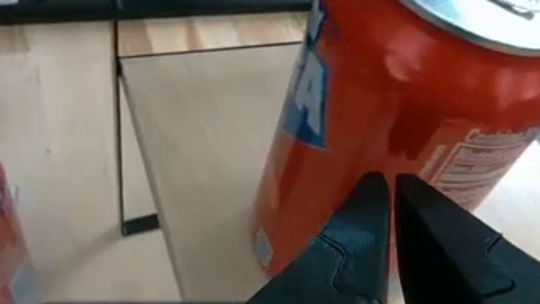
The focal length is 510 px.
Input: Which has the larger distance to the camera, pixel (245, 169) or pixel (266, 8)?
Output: Pixel (266, 8)
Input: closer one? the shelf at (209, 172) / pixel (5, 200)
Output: The shelf at (209, 172)
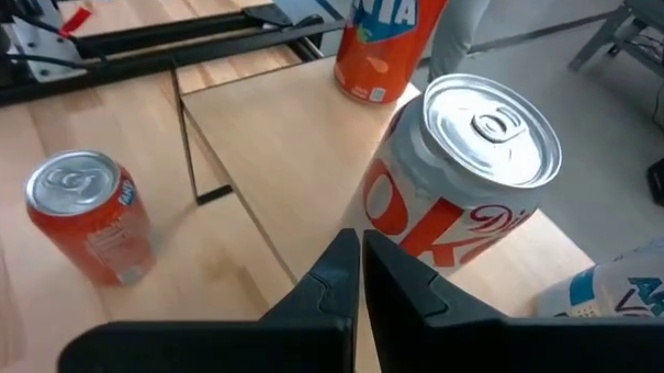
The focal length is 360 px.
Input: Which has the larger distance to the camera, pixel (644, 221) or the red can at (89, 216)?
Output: Pixel (644, 221)
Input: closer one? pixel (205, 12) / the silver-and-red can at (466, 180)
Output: The silver-and-red can at (466, 180)
